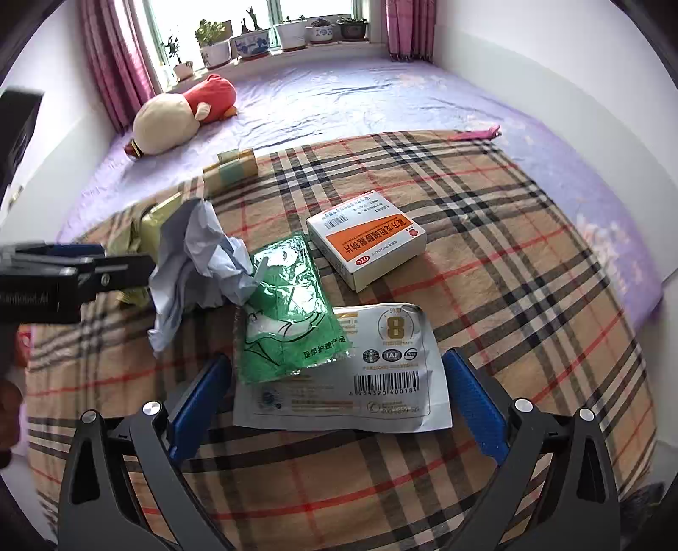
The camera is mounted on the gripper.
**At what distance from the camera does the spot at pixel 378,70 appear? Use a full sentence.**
The depth at the spot at pixel 378,70 is 1121 millimeters.

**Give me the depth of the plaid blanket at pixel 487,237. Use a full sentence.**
Relative to the camera, the plaid blanket at pixel 487,237 sits at a depth of 151 millimeters.

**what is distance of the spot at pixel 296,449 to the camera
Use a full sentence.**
The camera sees the spot at pixel 296,449 at a depth of 96 millimeters.

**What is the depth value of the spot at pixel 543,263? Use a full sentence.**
From the lens, the spot at pixel 543,263 is about 136 millimeters away.

